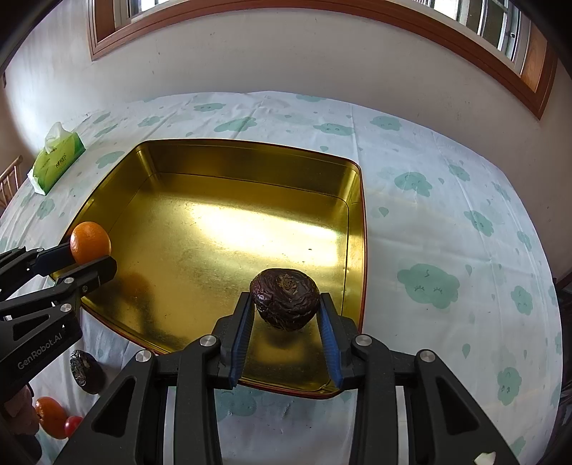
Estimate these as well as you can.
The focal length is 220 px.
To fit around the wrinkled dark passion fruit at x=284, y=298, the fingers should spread 3.6 centimeters.
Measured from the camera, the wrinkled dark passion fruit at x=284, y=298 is 10.5 centimeters away.
